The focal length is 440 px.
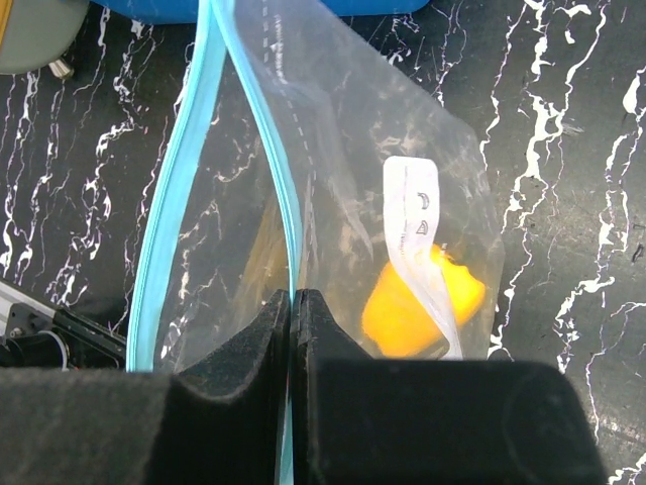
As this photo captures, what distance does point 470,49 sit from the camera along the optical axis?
36.0 centimetres

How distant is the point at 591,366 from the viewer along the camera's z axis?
1.049ft

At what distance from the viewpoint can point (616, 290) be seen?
0.32 metres

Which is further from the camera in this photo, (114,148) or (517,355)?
(114,148)

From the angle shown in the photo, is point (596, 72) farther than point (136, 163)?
No

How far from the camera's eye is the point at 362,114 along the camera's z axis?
10.22 inches

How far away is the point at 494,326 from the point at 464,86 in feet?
0.64

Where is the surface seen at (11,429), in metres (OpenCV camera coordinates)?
(-0.022, 0.013, 0.031)

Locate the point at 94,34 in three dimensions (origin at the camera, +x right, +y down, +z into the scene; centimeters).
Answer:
(-27.5, -25.0, 52.1)

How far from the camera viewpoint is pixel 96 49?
52.0cm

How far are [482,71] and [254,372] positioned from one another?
1.156 ft

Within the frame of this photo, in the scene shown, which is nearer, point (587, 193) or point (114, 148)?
point (587, 193)

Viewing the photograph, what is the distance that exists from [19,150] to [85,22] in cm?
18.7

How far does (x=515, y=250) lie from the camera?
34.2 centimetres

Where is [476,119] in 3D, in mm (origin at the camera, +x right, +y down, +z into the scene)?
(125, -99, 356)

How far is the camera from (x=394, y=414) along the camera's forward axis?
32mm

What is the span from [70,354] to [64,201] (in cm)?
18.5

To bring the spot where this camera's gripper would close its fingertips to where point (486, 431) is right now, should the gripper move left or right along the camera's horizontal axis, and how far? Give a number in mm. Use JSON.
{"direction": "right", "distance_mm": 22}

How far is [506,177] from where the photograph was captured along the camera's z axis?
1.137 feet

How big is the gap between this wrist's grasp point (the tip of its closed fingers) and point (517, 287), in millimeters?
251

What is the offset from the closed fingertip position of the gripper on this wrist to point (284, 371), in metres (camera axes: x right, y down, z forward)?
(-0.001, 0.017, -0.028)

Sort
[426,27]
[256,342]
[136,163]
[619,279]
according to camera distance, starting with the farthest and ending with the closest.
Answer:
[136,163], [426,27], [619,279], [256,342]

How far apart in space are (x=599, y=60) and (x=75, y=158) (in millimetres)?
547

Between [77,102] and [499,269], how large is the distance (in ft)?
1.68

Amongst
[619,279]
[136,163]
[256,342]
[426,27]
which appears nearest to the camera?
[256,342]

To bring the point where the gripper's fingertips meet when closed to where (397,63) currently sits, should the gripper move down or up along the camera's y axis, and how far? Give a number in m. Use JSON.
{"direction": "up", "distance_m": 0.175}

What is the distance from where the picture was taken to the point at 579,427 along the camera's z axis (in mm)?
31
